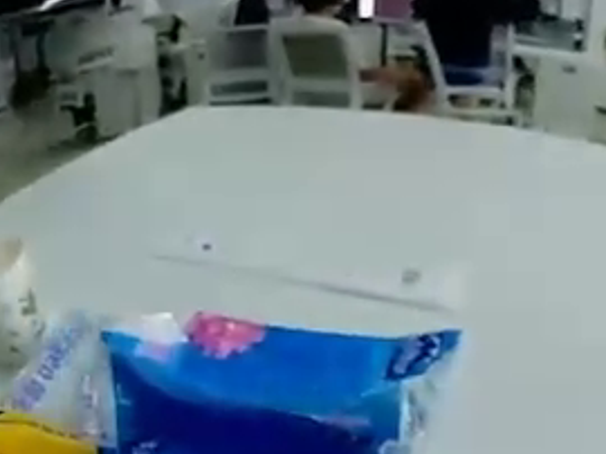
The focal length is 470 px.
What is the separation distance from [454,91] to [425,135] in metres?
1.672

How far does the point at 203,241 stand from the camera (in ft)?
1.540

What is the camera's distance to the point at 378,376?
0.141 metres

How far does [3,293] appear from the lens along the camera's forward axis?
0.294m

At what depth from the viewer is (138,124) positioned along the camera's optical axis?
3530 mm

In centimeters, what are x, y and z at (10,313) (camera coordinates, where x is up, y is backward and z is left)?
(-5.1, -30.3, 22.2)

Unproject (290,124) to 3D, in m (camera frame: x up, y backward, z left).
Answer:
(0.188, -0.864, 0.027)

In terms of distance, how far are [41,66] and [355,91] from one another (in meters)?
4.171

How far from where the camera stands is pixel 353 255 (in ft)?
1.375

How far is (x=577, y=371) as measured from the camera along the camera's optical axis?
26.3cm

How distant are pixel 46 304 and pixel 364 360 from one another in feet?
1.198

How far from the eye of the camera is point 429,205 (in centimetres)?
50.2

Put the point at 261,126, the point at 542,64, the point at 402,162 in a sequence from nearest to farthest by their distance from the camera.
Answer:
1. the point at 402,162
2. the point at 261,126
3. the point at 542,64

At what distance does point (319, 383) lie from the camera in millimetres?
143

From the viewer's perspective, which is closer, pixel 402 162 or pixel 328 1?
pixel 402 162

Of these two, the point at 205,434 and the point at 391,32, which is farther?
the point at 391,32

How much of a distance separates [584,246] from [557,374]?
7.91 inches

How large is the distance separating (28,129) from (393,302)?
5.320 m

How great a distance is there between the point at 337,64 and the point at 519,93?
1140 mm

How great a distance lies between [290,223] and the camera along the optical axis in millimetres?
487

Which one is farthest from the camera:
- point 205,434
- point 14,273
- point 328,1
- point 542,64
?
point 542,64

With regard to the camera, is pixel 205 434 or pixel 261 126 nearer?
pixel 205 434

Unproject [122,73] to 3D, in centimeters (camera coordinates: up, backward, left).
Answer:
(125.1, -347.3, 146.2)
